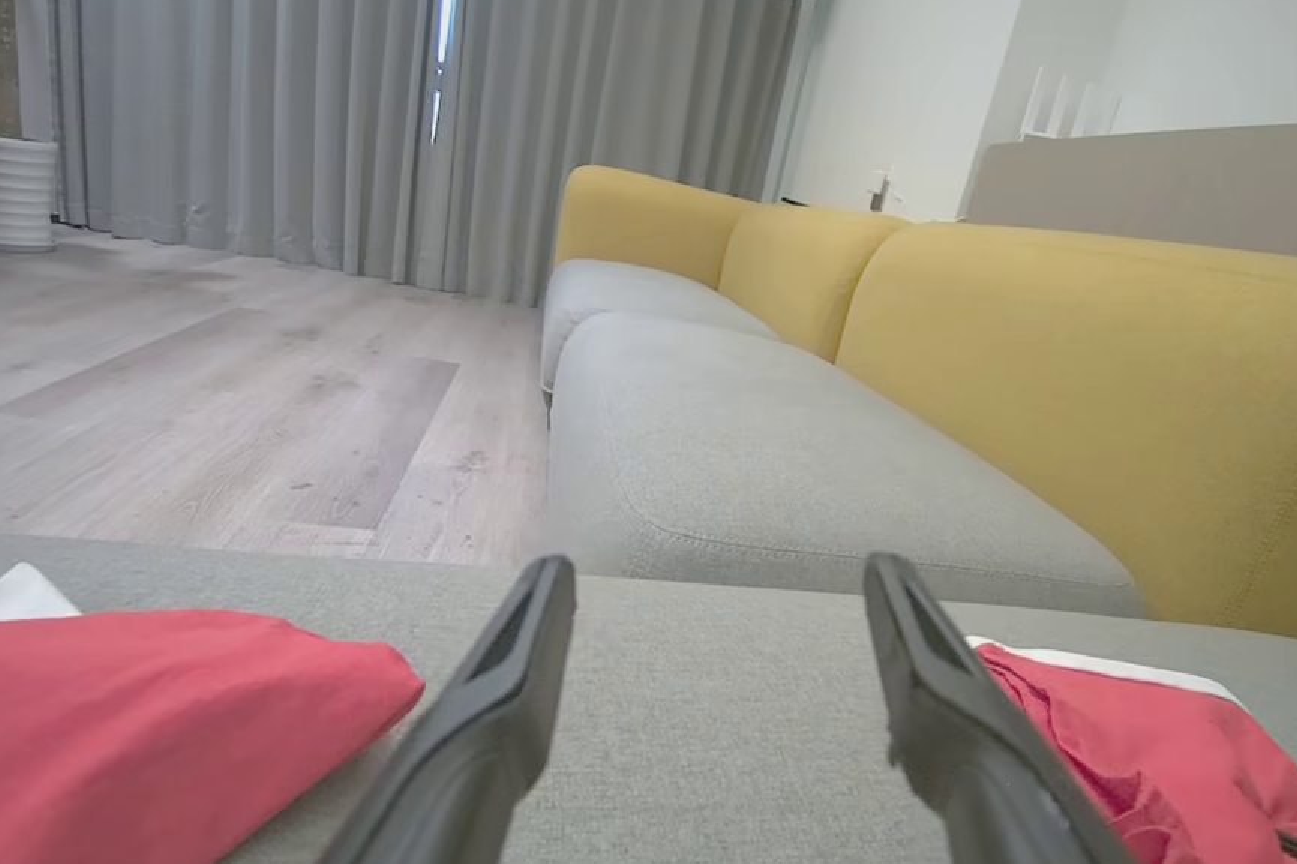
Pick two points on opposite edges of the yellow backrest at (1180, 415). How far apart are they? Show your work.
Real span: about 41.0 cm
Endpoints: (1142, 596), (1215, 250)
Span in pixels = sqrt((1215 - 1142)^2 + (596 - 250)^2) = 354 px
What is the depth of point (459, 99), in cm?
311.1
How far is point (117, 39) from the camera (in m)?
2.741
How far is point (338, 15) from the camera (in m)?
2.895
